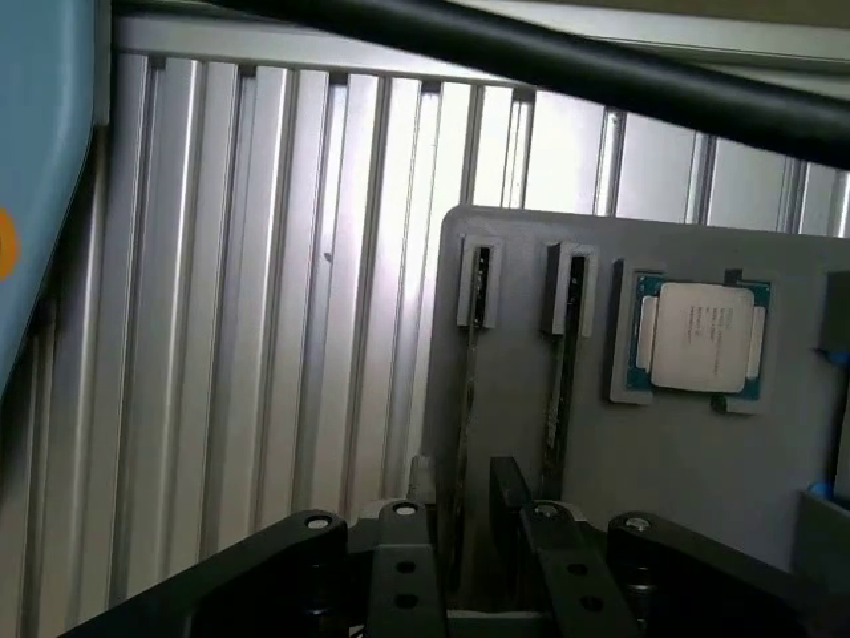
In reality, the processor chip at (704, 324) is 3.7 centimeters wide.
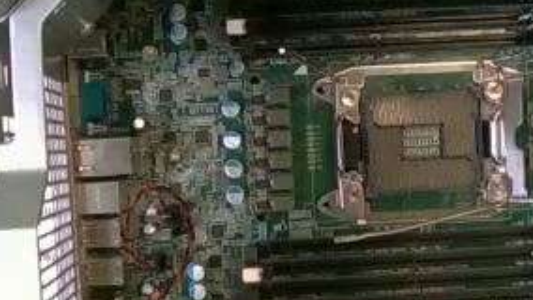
In reality, the CPU socket is 8.6 centimeters wide.
